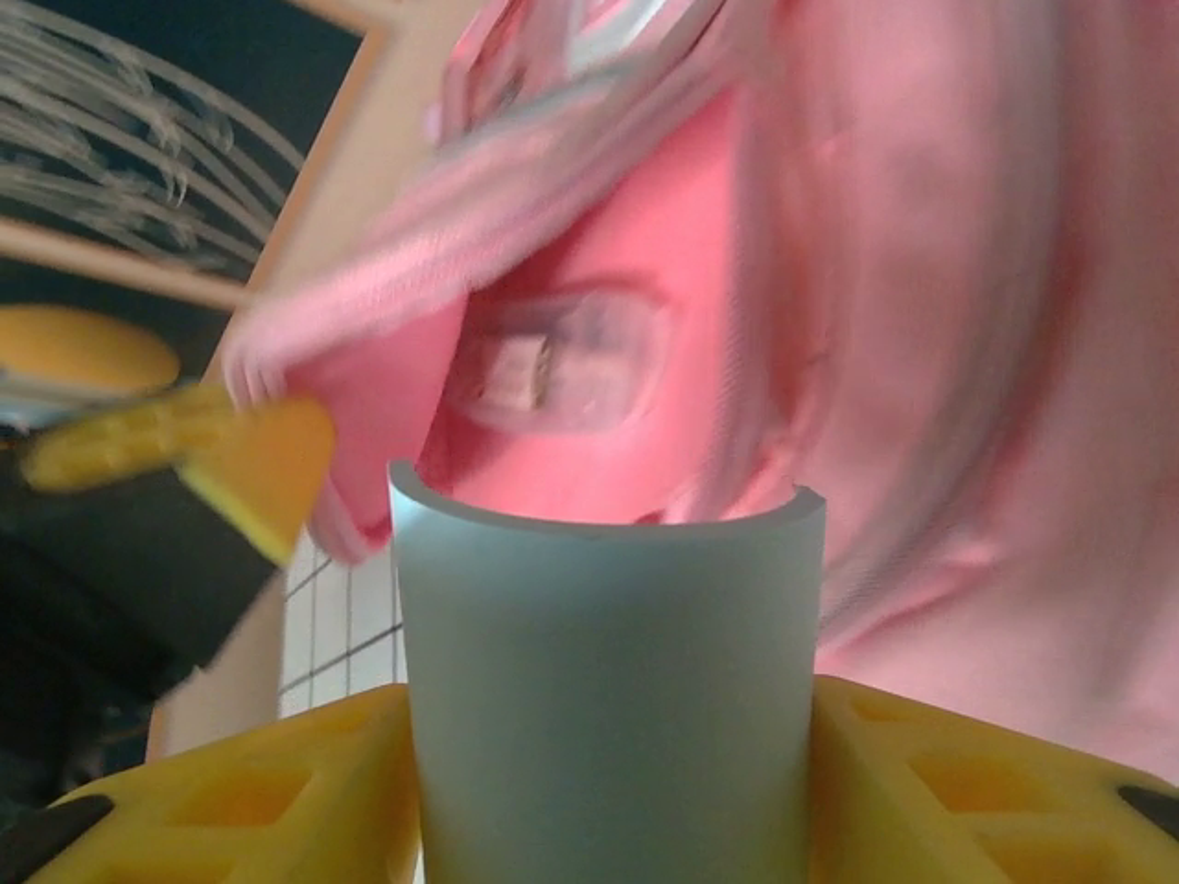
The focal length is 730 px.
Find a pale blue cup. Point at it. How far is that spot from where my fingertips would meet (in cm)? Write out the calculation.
Where the fingertips would meet: at (605, 718), depth: about 9.3 cm
Pale blue cup: at (608, 608), depth: about 6.6 cm
Ahead = object depth - fingertip depth = 6.6 - 9.3 = -2.7 cm
Right of the fingertips: about 0.0 cm
Down from the fingertips: about -2.0 cm
Total distance = sqrt(ahead^2 + right^2 + down^2) = sqrt((-2.7)^2 + 0.0^2 + (-2.0)^2) = 3.4 cm
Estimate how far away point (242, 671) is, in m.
0.81
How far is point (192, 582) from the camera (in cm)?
16.5
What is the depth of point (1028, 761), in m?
0.07
